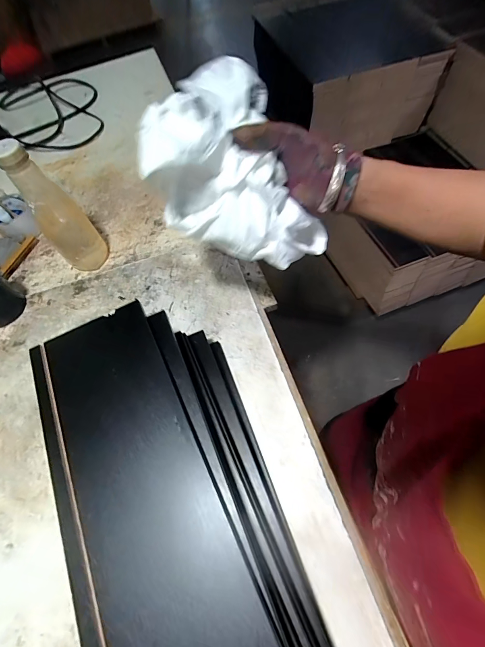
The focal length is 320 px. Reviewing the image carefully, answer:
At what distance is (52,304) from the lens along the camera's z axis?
56.5cm

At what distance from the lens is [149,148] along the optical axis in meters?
0.322

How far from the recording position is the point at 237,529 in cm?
27.0

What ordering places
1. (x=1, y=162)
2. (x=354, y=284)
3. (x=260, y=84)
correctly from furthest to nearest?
(x=354, y=284) > (x=1, y=162) > (x=260, y=84)

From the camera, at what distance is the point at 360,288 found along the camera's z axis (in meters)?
1.374

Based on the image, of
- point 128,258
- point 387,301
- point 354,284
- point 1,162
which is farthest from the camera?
point 354,284

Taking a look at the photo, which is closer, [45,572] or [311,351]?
[45,572]

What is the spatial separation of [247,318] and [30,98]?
1056 millimetres

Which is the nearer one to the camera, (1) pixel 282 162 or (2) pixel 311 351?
(1) pixel 282 162

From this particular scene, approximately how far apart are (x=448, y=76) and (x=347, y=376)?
44.72 inches

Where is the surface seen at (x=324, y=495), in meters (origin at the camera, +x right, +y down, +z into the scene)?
(0.097, 0.204, 0.382)

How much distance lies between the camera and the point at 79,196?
733 mm

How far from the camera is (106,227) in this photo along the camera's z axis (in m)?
0.679

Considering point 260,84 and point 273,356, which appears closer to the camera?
point 260,84

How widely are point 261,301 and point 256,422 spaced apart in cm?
20.1

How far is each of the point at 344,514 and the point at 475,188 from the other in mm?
377

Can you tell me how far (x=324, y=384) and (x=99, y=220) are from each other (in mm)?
1065

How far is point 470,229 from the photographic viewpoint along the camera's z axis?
0.325m

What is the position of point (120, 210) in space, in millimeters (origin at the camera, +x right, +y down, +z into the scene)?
(-266, -246, 705)

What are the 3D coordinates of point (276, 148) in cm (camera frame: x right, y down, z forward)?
(3.3, -17.2, 31.6)

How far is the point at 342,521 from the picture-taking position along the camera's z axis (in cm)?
36.8

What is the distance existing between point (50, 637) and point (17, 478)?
7.06 inches

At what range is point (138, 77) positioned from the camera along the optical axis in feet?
3.207
